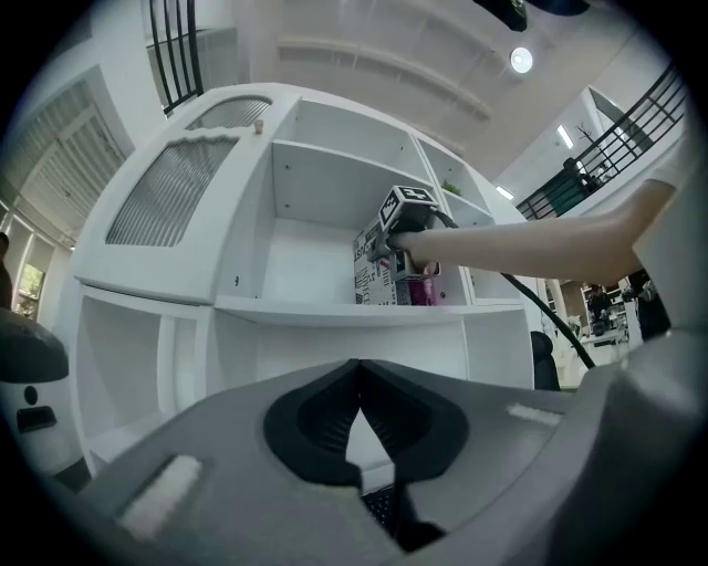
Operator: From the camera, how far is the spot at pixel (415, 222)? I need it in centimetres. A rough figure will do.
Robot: 28 centimetres
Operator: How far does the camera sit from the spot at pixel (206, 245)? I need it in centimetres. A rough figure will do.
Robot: 15 centimetres
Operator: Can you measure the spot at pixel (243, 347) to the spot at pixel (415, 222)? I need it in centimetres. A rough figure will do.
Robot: 38 centimetres
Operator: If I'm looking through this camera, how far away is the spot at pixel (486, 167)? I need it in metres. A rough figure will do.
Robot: 3.09 metres
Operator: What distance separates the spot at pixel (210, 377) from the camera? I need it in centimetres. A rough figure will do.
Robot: 13 centimetres
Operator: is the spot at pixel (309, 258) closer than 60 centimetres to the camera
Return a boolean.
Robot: true
